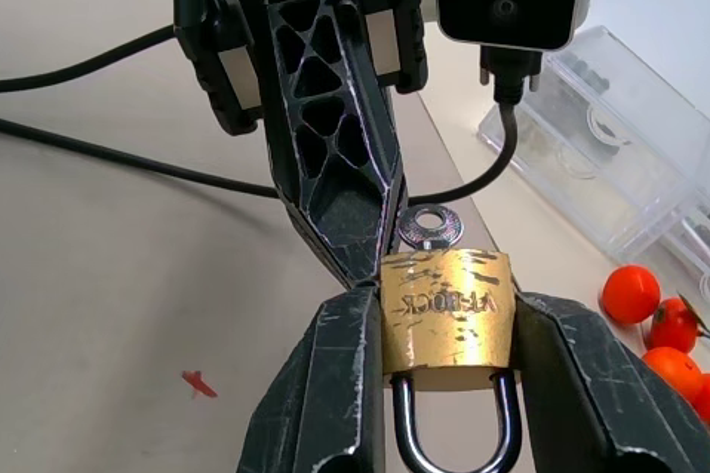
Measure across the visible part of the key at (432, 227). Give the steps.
Physical span ≈ 1.3 cm
Edge pixels: (397, 227), (463, 227)
Span in the image = 463 − 397 = 66 px
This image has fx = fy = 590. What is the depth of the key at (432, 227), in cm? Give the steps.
Depth = focal length × physical span ÷ span in the image = 590 × 1.3 ÷ 66 = 11.6 cm
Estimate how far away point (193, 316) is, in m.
0.248
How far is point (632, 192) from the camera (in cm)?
44.9
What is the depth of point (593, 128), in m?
0.444
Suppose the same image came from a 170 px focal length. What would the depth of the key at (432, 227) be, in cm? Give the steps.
Depth = focal length × physical span ÷ span in the image = 170 × 1.3 ÷ 66 = 3.3 cm
